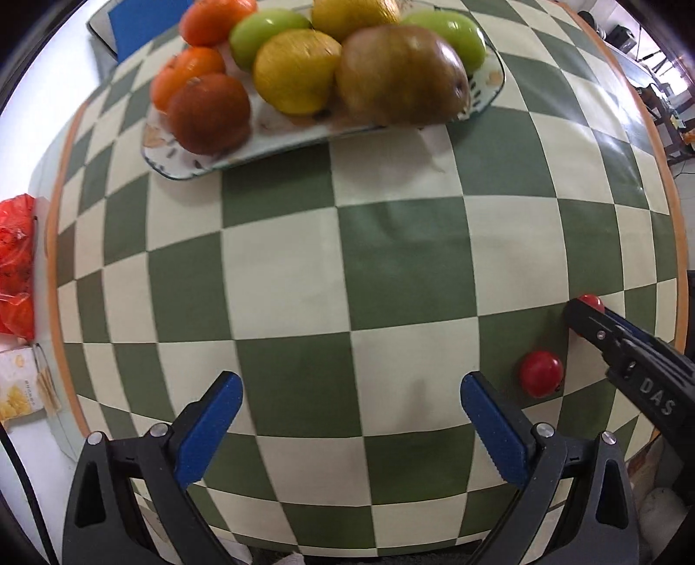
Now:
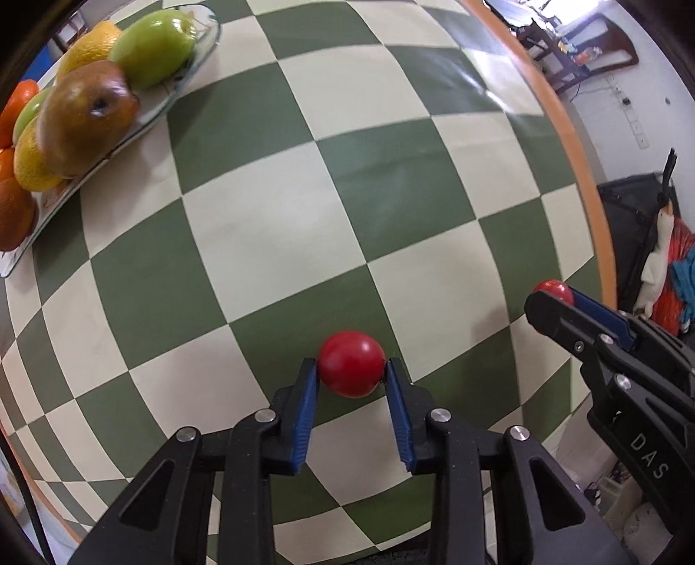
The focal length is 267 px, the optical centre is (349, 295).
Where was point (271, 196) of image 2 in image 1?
[529, 229]
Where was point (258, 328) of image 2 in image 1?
[497, 327]
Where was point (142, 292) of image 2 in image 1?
[403, 264]
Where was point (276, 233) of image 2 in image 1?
[527, 259]
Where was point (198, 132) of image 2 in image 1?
[476, 145]
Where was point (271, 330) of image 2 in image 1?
[505, 332]
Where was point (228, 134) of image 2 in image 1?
[501, 161]
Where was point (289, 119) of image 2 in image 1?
[542, 171]
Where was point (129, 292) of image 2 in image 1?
[385, 258]
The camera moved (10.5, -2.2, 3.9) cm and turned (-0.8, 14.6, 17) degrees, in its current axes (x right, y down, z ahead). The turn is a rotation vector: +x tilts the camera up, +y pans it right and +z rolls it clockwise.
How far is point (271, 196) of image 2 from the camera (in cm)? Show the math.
In image 1: (529, 229)
Lens distortion: too large to triangulate
Estimated depth ≈ 13.2 cm
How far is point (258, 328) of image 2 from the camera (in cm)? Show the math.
In image 1: (497, 327)
Lens distortion: too large to triangulate
Estimated depth ≈ 13.6 cm
